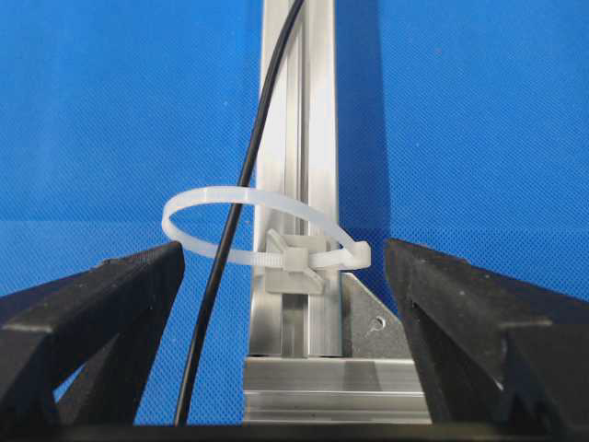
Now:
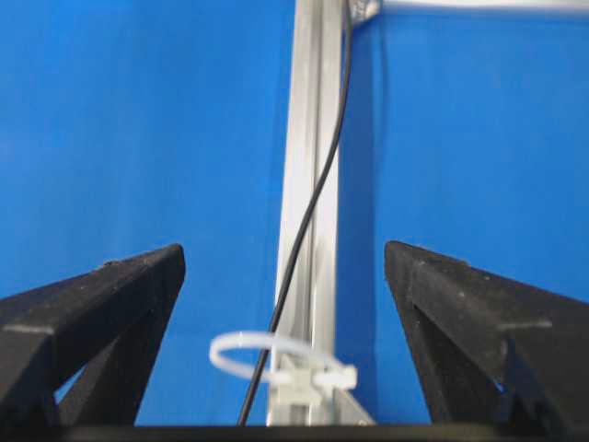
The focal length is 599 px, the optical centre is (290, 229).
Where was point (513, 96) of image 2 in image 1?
out of view
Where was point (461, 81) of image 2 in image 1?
out of view
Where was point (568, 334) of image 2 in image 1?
on the gripper
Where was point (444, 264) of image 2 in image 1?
on the gripper
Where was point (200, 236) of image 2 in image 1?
[147, 102]
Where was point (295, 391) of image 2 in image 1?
[271, 276]
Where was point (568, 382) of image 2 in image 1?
on the gripper
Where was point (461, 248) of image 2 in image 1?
[478, 104]
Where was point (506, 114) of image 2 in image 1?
out of view
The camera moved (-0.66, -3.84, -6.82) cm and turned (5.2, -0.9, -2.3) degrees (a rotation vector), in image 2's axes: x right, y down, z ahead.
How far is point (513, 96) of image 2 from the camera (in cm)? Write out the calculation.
Same point in image 1: out of view, so can't triangulate
Depth ≈ 39.2 cm
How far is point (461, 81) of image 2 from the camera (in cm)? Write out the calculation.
Same point in image 1: out of view, so can't triangulate
Depth ≈ 40.0 cm
